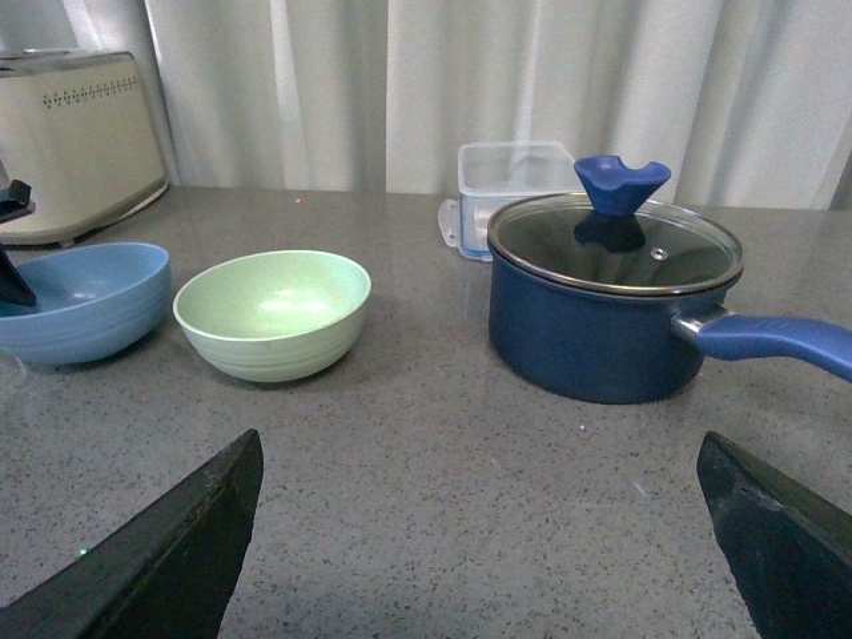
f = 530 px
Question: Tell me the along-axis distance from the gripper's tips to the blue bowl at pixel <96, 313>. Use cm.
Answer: ~22.5 cm.

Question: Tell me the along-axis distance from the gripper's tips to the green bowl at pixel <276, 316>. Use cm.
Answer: ~29.6 cm.

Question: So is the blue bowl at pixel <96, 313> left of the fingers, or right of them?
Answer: Left.

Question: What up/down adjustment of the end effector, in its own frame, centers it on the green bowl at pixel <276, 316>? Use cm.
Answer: 13.7 cm down.

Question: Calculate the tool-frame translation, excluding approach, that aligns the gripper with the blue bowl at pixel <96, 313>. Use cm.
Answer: 22.4 cm left / 9.5 cm down.

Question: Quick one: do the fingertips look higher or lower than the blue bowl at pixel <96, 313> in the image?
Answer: Lower.

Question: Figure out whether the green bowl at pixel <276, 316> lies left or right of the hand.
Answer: Left.

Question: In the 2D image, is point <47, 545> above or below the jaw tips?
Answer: Below.

